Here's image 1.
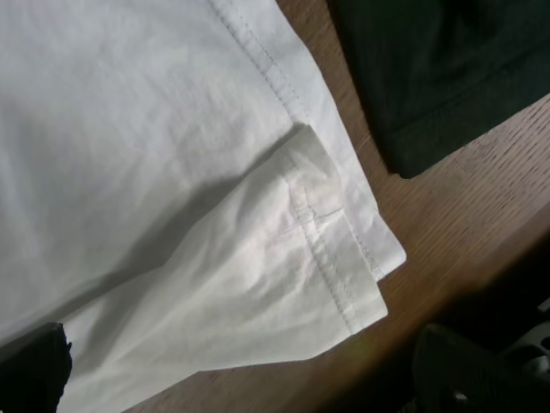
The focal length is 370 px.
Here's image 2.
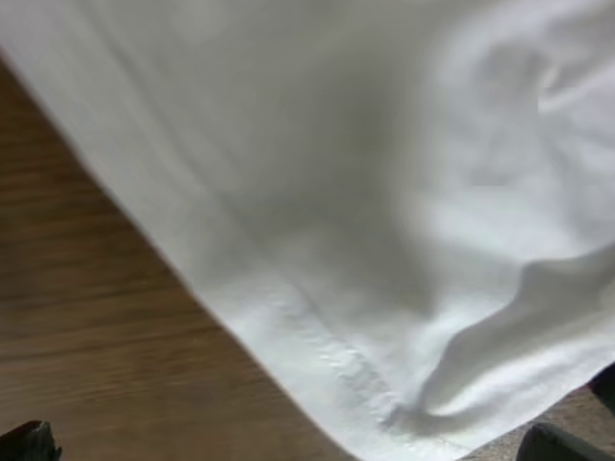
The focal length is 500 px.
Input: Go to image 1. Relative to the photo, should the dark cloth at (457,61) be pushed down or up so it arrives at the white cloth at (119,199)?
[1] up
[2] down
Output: [2]
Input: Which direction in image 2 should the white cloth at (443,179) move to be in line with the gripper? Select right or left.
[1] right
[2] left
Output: [2]
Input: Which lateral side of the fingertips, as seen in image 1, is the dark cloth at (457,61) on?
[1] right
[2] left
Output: [1]
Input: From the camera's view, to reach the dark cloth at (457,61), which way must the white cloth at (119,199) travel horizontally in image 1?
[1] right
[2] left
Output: [1]
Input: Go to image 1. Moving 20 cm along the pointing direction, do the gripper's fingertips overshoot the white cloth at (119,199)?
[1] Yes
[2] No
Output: [1]
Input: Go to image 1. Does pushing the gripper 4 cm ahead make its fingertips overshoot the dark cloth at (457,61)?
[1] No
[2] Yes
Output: [1]
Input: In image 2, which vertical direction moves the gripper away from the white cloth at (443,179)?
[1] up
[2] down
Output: [2]
